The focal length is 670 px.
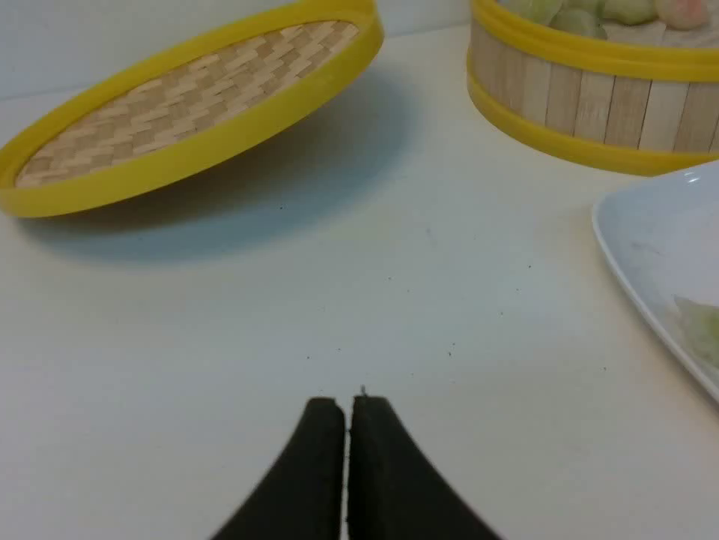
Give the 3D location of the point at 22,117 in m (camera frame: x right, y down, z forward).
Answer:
(-0.265, -0.120, 0.525)

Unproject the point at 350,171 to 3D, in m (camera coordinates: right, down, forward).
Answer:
(-0.006, -0.062, 0.425)

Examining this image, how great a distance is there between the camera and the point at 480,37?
17.39 inches

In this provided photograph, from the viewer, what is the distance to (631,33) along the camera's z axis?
46.6 cm

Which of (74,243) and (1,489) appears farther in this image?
(74,243)

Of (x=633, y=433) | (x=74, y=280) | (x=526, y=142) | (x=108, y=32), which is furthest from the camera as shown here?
(x=108, y=32)

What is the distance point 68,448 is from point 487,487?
6.80 inches

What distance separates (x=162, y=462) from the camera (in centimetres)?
27.3

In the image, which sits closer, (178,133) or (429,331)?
(429,331)

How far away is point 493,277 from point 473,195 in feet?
0.235

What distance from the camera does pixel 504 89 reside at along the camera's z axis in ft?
1.411

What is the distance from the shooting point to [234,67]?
0.501 m

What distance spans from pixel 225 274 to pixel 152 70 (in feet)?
0.812

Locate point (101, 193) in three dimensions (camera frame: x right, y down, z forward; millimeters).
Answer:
(-125, -37, 325)

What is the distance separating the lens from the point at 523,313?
0.321 m

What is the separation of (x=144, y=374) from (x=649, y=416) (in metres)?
0.218

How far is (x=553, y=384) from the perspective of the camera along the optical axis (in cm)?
28.9

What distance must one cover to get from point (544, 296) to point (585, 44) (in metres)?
0.145

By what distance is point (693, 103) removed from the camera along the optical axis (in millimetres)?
365

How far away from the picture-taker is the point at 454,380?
0.294m

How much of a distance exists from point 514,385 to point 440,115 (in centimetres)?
23.6

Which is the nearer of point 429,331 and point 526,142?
point 429,331

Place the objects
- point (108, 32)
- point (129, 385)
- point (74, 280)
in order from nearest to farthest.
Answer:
point (129, 385)
point (74, 280)
point (108, 32)
